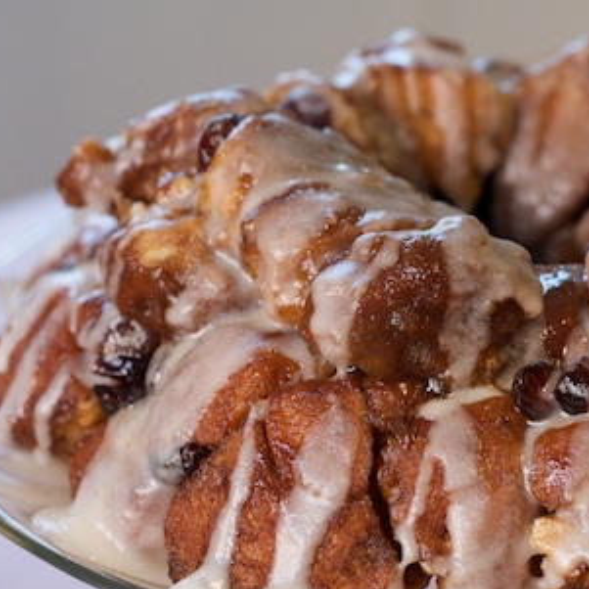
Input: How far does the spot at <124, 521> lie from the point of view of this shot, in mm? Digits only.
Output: 394
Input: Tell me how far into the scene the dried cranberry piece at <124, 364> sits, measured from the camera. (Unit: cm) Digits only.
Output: 40
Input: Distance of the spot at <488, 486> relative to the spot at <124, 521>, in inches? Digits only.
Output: 3
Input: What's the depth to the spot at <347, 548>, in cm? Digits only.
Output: 37
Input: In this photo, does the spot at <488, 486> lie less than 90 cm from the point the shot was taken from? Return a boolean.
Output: true
